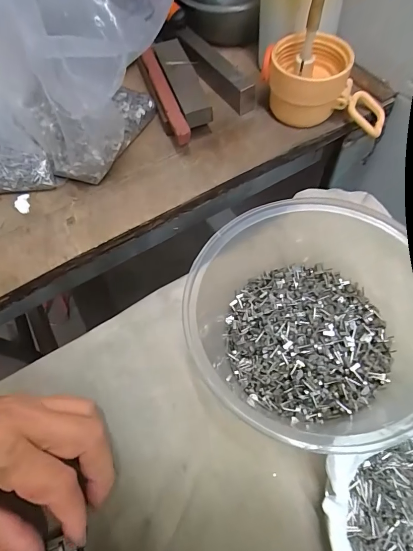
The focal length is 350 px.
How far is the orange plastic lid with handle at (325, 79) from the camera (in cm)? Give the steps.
Endpoints: (270, 108), (383, 108)
Actual span ≈ 9.5 cm
Apparent span = 383 − 270 = 113 px
Distance = focal length × actual span ÷ apparent span = 350 × 9.5 ÷ 113 = 29.4 cm
